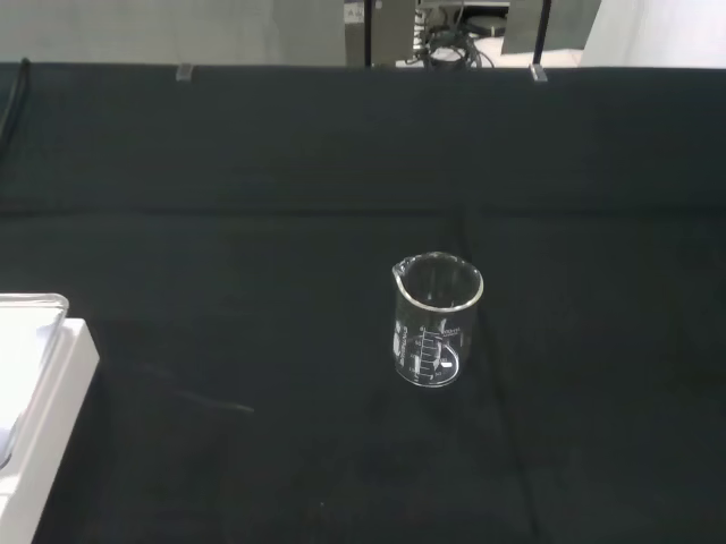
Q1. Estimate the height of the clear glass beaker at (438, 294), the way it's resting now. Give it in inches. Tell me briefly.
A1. It's 3.6 inches tall.

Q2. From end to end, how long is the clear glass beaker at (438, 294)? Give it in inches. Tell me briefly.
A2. around 4.5 inches

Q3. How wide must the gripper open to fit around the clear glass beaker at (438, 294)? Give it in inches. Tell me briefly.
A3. Just about 2.4 inches.

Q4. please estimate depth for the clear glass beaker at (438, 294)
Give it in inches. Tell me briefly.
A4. Estimated at 22.7 inches.

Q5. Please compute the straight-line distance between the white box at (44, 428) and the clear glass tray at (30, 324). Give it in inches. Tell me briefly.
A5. Straight line: 3.4 inches.

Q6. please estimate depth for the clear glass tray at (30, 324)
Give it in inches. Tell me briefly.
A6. It's 21.5 inches away.

